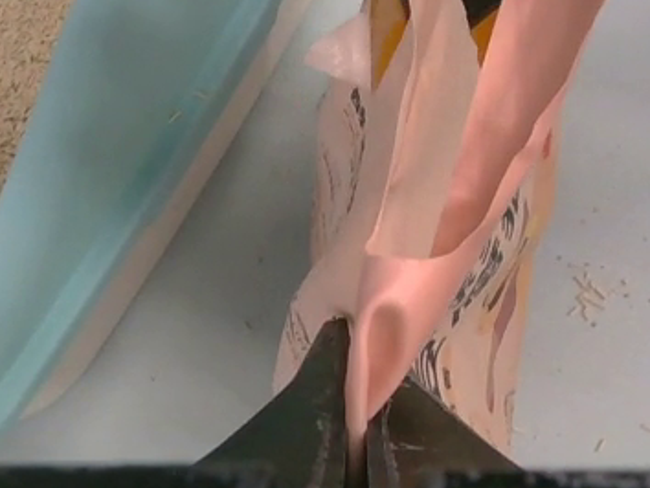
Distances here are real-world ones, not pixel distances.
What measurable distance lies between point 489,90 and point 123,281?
0.288 m

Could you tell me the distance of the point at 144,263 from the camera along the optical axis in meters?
0.385

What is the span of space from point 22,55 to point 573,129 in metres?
0.345

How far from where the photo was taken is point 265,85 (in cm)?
42.2

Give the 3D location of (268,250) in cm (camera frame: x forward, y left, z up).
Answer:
(41.8, 3.2, -0.4)

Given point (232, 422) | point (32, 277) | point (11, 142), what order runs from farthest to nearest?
point (11, 142) → point (232, 422) → point (32, 277)

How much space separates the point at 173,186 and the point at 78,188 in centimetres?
4.6

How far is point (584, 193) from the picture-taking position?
0.386 m

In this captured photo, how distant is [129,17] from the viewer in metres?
0.303

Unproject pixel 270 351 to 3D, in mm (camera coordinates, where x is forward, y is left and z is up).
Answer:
(405, 30, -60)

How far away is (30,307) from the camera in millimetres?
327

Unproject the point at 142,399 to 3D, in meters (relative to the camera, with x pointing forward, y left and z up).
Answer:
(0.415, 0.104, -0.089)

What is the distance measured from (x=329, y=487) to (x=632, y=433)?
13.02 inches

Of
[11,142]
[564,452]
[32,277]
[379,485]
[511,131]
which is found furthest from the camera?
[11,142]

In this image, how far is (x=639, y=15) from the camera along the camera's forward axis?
1.310 feet

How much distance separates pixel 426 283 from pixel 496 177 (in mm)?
21

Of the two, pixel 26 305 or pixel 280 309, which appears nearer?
pixel 26 305

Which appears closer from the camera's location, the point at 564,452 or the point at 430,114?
the point at 430,114

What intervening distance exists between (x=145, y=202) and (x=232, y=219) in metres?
0.093

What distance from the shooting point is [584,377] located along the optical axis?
367mm

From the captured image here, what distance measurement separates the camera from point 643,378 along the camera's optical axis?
361 mm

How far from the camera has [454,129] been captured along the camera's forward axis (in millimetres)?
108

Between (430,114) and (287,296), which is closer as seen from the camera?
(430,114)
